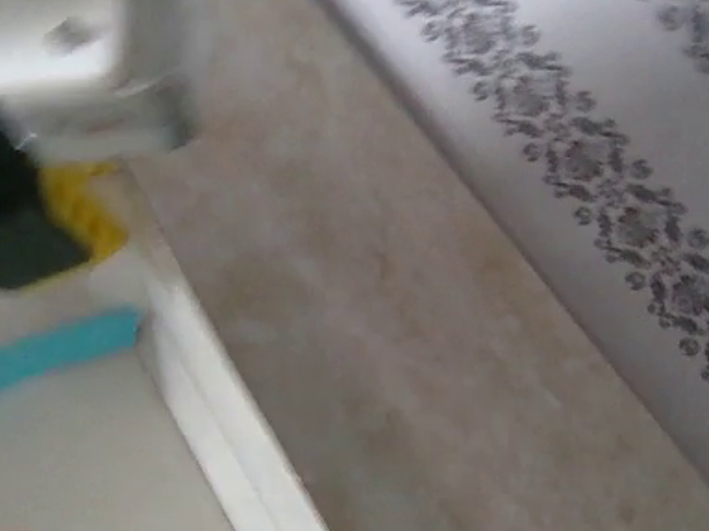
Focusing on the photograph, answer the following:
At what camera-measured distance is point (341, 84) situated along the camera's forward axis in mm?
542

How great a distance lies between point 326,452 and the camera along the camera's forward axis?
15.07 inches

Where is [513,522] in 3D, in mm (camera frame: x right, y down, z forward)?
(92, 149, 413)

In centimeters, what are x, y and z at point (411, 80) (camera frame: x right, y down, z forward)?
(4.6, -14.6, 57.9)

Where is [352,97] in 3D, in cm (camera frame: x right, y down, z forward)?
(-0.1, -12.3, 54.0)

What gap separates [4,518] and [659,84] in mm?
433

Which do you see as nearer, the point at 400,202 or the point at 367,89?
the point at 400,202

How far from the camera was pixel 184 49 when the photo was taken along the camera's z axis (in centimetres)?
17.4

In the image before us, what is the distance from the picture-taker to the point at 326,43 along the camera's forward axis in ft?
1.83

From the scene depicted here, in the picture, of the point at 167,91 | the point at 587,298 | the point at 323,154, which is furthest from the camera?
the point at 587,298

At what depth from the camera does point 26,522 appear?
0.30m

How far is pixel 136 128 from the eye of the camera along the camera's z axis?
176 millimetres

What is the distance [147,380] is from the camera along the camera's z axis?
359mm

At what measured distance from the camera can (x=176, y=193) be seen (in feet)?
1.39

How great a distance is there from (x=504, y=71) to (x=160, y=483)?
0.37 metres

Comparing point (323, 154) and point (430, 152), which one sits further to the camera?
point (430, 152)

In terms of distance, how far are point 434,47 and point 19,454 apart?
40.3cm

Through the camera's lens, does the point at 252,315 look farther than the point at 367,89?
No

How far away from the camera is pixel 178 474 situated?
342mm

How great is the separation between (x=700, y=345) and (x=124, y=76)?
0.46 meters

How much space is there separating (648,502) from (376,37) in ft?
1.31

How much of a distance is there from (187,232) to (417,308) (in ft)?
0.49

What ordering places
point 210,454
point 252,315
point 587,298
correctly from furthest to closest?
point 587,298 > point 252,315 > point 210,454
